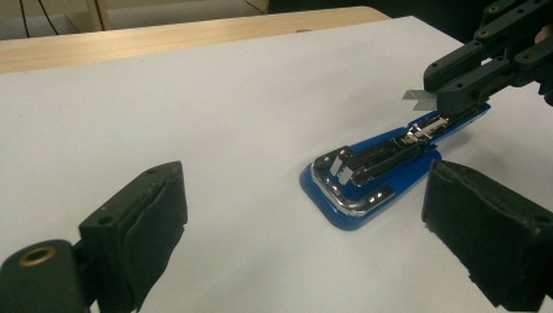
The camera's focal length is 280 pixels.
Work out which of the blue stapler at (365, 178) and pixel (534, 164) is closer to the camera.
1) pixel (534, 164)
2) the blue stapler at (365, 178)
2
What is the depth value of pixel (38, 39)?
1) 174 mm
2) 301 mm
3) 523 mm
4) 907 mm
2
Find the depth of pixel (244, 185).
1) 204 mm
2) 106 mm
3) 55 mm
1
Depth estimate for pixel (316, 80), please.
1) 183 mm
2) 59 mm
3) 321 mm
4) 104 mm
3
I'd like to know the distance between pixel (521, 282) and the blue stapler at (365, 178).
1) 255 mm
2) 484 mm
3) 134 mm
3
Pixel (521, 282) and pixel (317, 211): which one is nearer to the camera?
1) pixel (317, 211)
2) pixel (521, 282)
2
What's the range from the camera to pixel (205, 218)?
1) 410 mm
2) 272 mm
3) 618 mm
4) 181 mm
4
